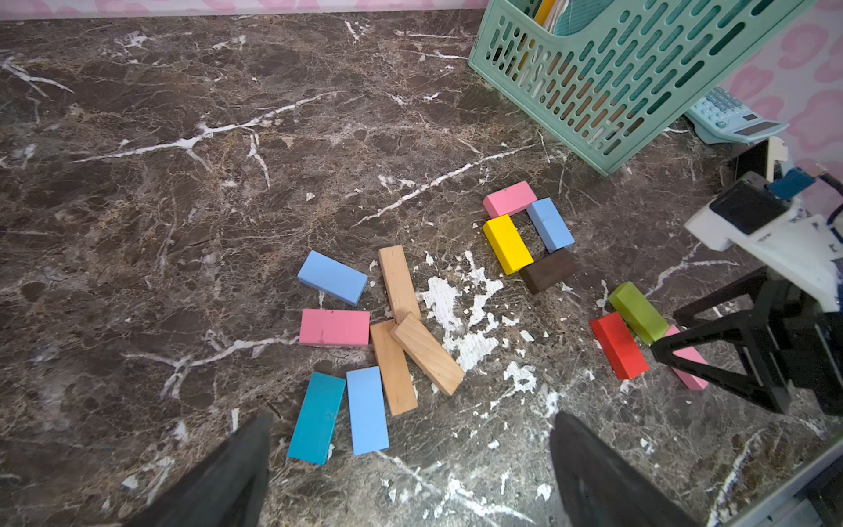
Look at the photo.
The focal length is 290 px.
Operator: Is the green brick @ (633, 306) less than 20 cm from the gripper's fingertips?
Robot: Nope
Operator: left or right of the gripper, the yellow block @ (502, 233)?
Robot: right
Operator: Does the hand's line of travel pass the light blue block @ (323, 273) at a distance of 5 cm or less?
Robot: Nope
Operator: How far are the fingers' ends from the pink block @ (329, 326) (cm)? Digits only.
Robot: 19
Operator: How far away along the pointing direction is the light blue block @ (323, 273) from the gripper fingertips (cm)? Digits only.
Robot: 19
Operator: Along the approach direction, how far is the yellow block @ (502, 233) past the fingertips (cm)? Digits only.
Robot: 25
